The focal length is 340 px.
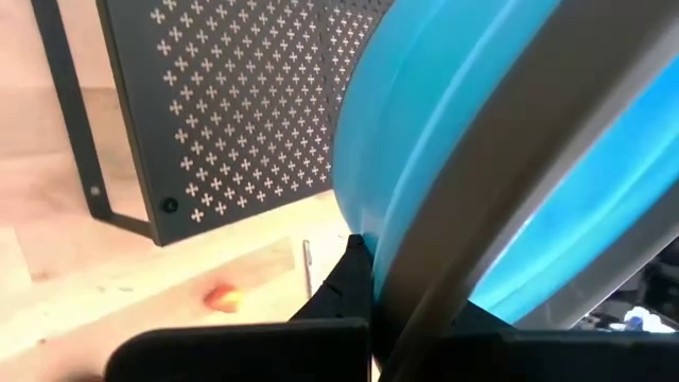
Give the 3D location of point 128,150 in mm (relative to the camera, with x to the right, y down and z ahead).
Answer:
(-185, -38, 295)

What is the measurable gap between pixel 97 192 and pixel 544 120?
32.3cm

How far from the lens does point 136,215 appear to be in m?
0.303

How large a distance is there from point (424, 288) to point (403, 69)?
5.9 centimetres

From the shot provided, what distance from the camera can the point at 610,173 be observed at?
16.5cm

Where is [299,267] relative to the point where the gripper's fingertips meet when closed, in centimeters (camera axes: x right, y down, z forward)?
(-6.8, 8.0, 35.4)

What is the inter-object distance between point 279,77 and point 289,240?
24.7cm

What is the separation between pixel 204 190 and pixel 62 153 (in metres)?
0.143

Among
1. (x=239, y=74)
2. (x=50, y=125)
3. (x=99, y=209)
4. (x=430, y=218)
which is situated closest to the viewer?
(x=430, y=218)

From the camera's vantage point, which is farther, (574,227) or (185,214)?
(185,214)

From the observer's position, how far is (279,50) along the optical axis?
241 millimetres

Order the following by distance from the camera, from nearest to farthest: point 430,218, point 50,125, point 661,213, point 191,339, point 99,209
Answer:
point 191,339 → point 430,218 → point 661,213 → point 50,125 → point 99,209

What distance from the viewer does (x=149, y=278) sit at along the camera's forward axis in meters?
0.316

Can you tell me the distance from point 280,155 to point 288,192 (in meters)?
0.028

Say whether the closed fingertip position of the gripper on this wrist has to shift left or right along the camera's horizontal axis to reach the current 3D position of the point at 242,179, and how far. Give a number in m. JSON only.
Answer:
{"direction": "left", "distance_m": 0.076}

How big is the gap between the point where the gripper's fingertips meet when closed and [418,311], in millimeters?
45

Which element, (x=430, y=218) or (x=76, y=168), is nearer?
(x=430, y=218)

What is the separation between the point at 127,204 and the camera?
29.7 centimetres

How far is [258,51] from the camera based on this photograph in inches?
9.02

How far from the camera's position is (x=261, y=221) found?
1.342ft

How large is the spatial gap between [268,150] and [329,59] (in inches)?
3.80

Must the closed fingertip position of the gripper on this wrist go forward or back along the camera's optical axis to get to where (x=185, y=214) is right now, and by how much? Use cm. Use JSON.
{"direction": "forward", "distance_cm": 8.9}

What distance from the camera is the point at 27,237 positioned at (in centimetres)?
24.8

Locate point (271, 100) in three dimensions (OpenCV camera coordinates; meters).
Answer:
(-0.050, -0.066, 0.239)

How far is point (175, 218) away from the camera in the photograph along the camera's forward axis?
0.196 m

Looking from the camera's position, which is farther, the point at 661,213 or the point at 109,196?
the point at 109,196

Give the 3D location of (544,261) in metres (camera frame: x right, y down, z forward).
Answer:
(0.105, 0.035, 0.177)
